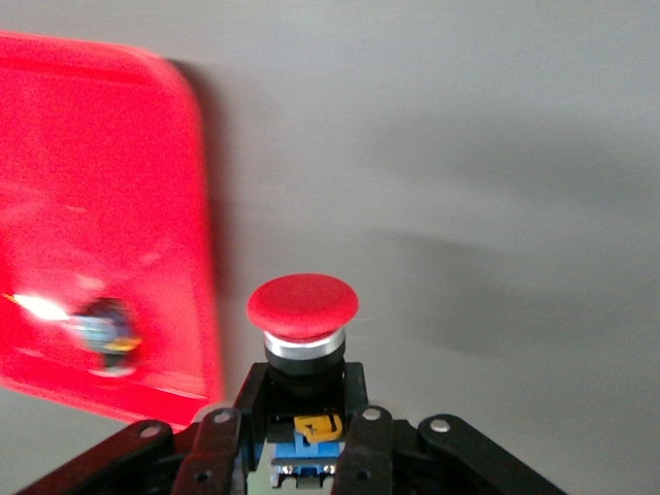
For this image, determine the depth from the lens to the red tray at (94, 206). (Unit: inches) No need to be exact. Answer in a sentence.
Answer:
The z-distance from the camera to the red tray at (94, 206) is 12 inches.
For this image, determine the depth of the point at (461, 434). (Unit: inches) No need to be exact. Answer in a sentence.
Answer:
The z-distance from the camera to the point at (461, 434) is 4 inches.
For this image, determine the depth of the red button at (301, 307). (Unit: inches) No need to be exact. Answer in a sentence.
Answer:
The z-distance from the camera to the red button at (301, 307) is 5 inches.
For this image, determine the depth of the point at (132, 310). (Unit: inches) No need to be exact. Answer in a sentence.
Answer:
The z-distance from the camera to the point at (132, 310) is 14 inches.
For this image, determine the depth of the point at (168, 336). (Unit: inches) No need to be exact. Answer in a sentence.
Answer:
The z-distance from the camera to the point at (168, 336) is 14 inches.
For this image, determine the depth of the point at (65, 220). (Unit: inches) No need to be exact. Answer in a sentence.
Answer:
The z-distance from the camera to the point at (65, 220) is 13 inches.
